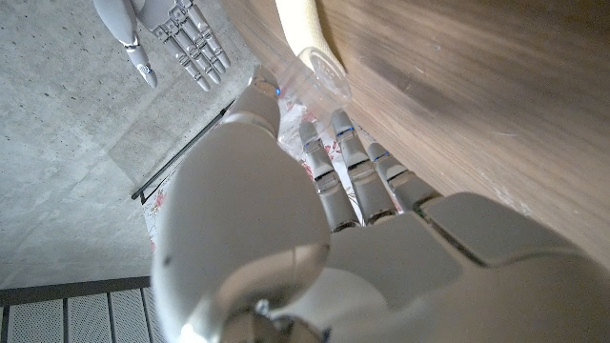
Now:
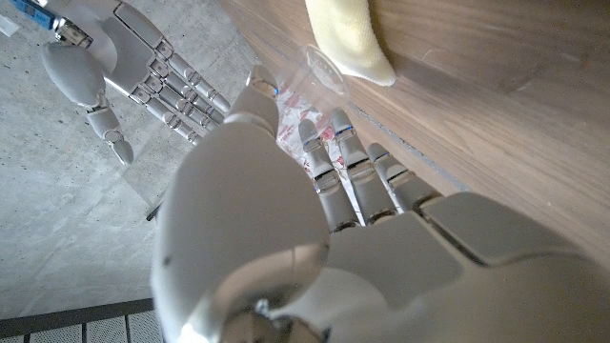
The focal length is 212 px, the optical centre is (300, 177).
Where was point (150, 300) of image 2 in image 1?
[133, 280]
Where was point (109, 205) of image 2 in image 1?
[93, 181]
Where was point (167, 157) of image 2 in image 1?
[154, 137]
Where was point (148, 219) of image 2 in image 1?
[133, 198]
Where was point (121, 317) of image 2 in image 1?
[103, 294]
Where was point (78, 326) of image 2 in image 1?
[59, 301]
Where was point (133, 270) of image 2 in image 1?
[117, 248]
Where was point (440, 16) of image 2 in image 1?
[360, 31]
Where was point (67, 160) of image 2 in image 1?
[52, 133]
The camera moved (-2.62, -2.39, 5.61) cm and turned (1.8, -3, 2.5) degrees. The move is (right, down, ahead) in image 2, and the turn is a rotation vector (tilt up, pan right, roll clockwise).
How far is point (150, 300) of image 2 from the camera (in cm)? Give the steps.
Match in image 1: (133, 280)
Lens distortion: small, but non-square pixels can throw off triangulation
Estimated depth ≈ 143.9 cm
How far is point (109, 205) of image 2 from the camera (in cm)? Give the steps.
Match in image 1: (93, 181)
Lens distortion: small
Without the rotation = (93, 181) rotated by (-1.8, 3, -2.5) degrees = (114, 196)
Shift in y = 196 − 205 = -9 px, too small to triangulate
Estimated depth ≈ 89.3 cm
